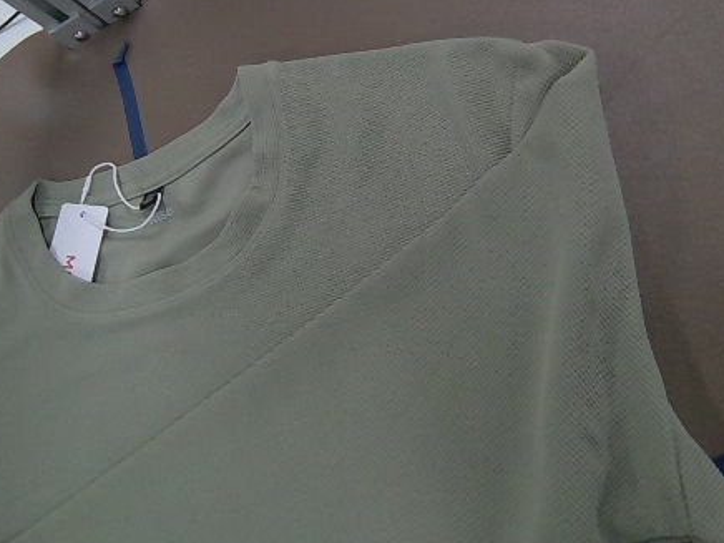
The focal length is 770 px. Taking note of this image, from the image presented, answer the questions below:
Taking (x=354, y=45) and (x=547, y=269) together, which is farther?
(x=354, y=45)

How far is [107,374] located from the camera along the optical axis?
1.459 feet

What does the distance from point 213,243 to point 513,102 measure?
0.602 feet

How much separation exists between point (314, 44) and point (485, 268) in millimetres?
172

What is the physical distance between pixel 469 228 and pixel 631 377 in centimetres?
10.2

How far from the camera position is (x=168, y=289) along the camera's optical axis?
441 millimetres

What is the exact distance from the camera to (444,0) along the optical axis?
414 millimetres

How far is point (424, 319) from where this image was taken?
0.378 metres

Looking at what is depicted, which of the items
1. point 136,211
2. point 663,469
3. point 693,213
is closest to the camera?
point 663,469

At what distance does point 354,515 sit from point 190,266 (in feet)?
0.546

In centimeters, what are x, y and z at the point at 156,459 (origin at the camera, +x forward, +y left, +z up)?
(41.9, 11.1, -10.1)

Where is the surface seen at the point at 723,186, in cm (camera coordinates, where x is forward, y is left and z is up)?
(34.0, -15.9, 3.8)

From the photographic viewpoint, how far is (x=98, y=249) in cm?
46.8

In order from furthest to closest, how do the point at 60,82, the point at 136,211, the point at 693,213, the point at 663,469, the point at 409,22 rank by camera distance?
the point at 60,82 → the point at 136,211 → the point at 409,22 → the point at 693,213 → the point at 663,469

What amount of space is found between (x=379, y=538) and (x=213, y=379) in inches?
4.83

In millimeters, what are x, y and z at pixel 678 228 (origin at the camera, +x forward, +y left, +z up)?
(344, -141, 19)

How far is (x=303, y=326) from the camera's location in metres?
0.404

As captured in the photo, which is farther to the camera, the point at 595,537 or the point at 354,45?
the point at 354,45

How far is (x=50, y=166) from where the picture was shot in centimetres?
50.1

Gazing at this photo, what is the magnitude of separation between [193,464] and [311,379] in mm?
80

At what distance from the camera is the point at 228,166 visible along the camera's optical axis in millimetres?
444

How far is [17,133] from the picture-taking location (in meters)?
0.519

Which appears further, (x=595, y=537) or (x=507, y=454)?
(x=507, y=454)
